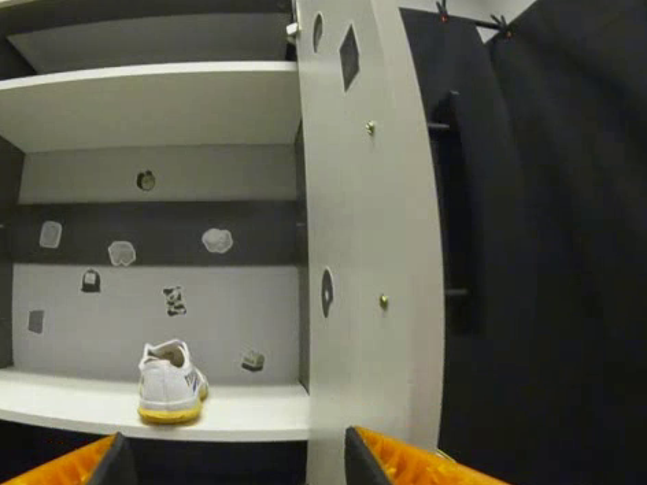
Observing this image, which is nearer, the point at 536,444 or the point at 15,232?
the point at 15,232

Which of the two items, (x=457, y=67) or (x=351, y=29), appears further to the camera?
(x=457, y=67)

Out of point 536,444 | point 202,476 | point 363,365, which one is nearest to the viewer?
point 363,365

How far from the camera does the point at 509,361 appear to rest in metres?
0.864

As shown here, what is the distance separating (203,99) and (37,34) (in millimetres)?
318

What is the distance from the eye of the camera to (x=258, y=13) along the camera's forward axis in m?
0.549

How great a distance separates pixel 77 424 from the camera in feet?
1.233

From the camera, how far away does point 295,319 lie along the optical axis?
0.714m

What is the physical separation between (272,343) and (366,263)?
0.497m

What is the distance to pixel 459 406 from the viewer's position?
0.839m

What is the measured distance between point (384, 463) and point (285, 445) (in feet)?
1.964

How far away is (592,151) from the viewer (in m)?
0.789

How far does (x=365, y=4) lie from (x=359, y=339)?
21.9 cm

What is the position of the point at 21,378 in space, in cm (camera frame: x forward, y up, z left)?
(52.1, -24.5, 44.5)

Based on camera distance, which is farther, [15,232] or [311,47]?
[15,232]

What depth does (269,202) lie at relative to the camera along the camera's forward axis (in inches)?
29.29

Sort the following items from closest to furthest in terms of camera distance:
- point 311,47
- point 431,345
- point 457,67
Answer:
point 431,345 → point 311,47 → point 457,67

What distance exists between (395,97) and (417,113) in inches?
0.52

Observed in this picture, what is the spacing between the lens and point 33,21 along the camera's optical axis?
459 mm

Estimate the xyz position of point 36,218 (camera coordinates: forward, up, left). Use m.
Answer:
(0.655, 0.046, 0.504)

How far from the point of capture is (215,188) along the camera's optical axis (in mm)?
731

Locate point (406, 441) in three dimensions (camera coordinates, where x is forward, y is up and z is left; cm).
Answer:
(17.1, -9.7, -4.0)

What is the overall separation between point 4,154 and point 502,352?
1050 mm
